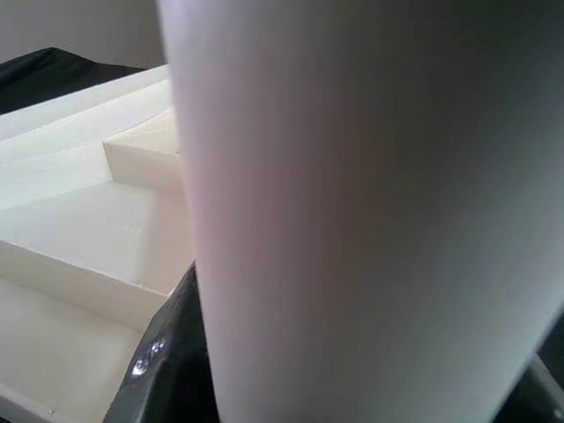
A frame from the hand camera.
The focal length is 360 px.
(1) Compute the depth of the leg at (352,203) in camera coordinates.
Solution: Around 0.048 m
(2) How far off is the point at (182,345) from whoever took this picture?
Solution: Around 0.061 m
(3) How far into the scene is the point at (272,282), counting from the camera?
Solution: Around 0.056 m
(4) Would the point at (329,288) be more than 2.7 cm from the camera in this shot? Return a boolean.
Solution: True
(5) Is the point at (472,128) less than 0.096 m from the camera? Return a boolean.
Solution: True
